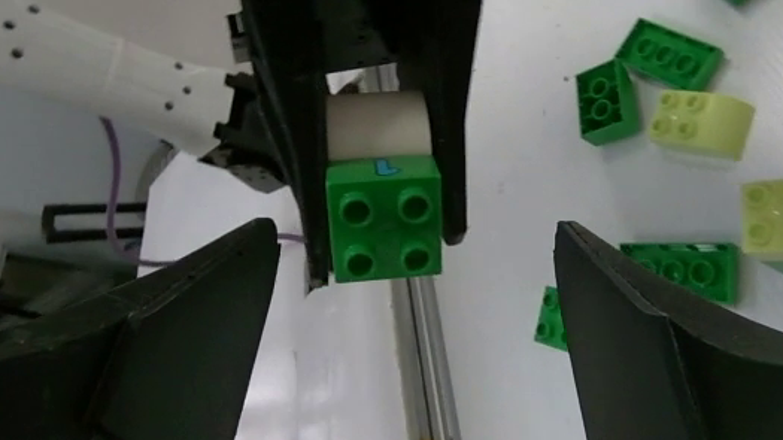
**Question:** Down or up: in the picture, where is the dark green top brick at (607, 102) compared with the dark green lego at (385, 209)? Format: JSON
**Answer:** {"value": "up"}

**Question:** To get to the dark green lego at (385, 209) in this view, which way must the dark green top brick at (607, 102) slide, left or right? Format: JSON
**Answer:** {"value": "left"}

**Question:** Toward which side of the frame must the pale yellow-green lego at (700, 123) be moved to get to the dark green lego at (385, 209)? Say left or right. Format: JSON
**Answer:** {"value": "left"}

